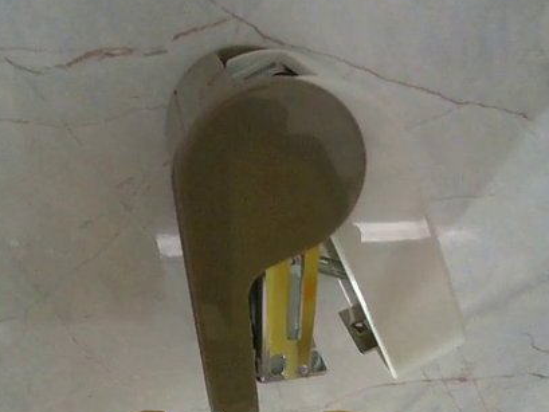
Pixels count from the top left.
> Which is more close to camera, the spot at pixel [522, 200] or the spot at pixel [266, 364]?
That's the spot at pixel [266, 364].
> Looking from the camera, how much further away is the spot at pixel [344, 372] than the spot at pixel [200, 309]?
That's about 0.050 m.
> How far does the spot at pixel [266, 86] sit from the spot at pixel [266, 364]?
It comes to 0.050 m.
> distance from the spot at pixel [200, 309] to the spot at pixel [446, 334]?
0.046 m
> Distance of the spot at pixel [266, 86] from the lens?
About 0.064 m from the camera.
